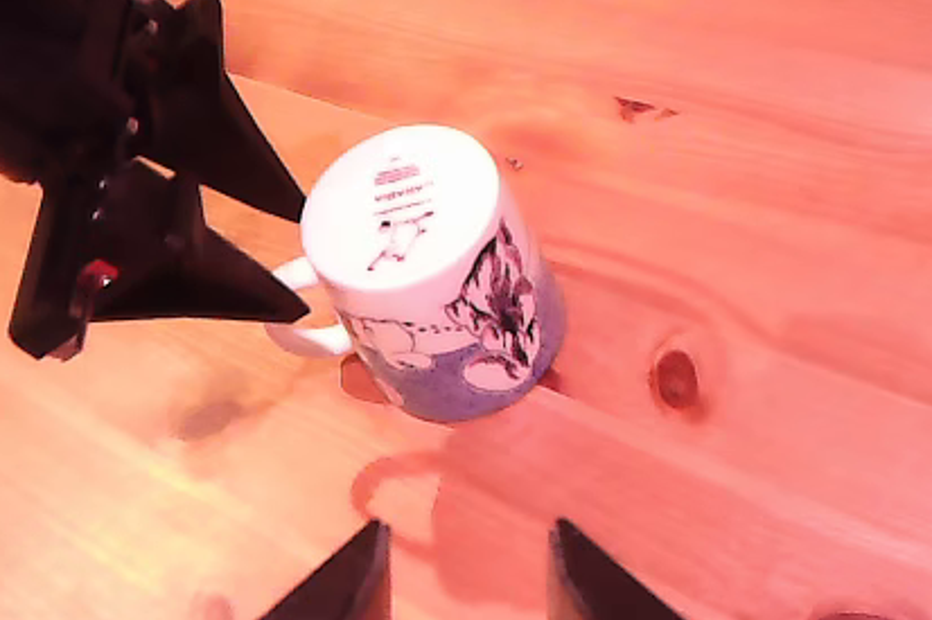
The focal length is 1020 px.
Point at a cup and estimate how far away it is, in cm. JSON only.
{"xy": [438, 276], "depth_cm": 32.8}
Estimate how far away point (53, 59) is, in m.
0.28
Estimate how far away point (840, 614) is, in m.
0.31
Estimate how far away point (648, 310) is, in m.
0.39
